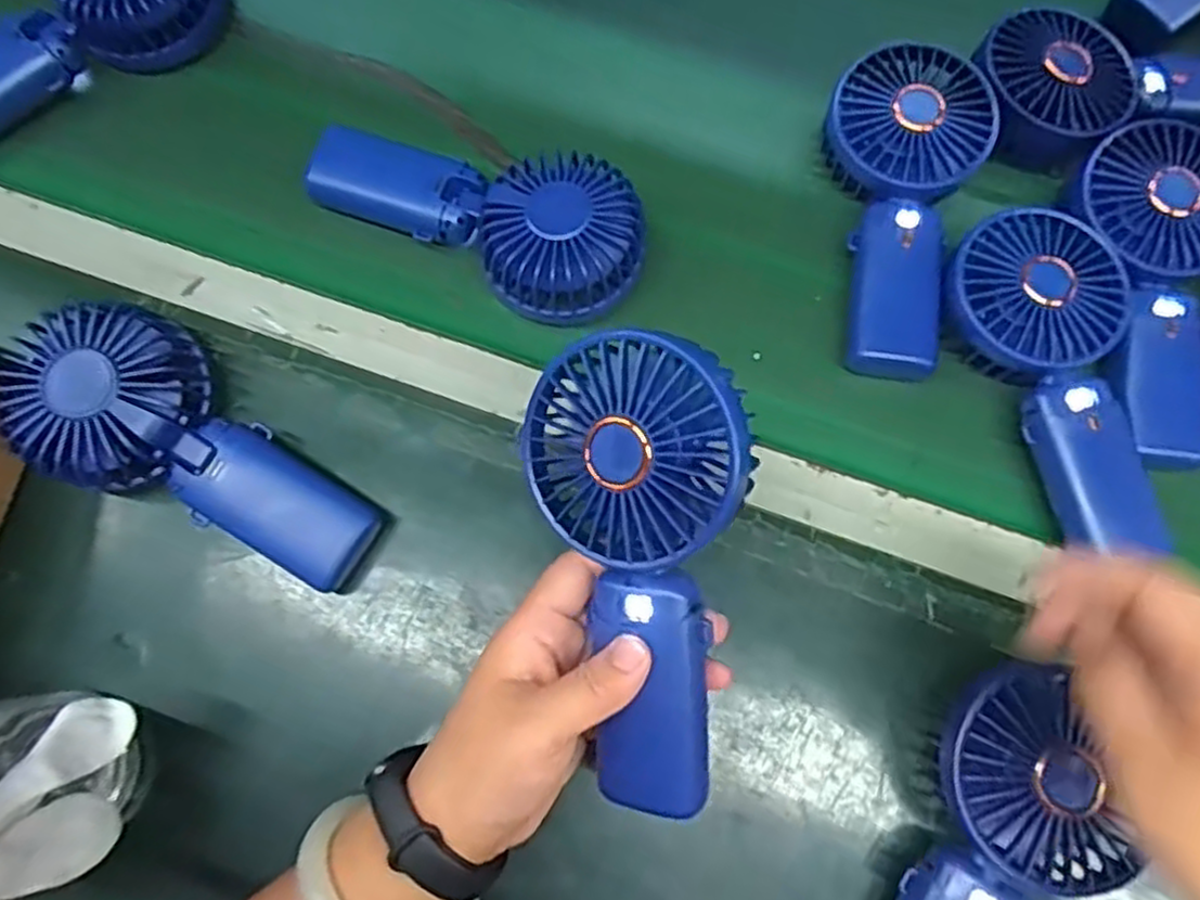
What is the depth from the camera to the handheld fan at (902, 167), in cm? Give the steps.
Opposite edges: (934, 45), (846, 368)
Actual size parallel to the image plane ≈ 18.2 cm
Size in the image = √((934 − 846)² + (368 − 45)²) = 335 px
Focal length ≈ 790 px
Distance from the camera = focal length × actual size ÷ size in the image = 790 × 18.2 ÷ 335 = 42.9 cm
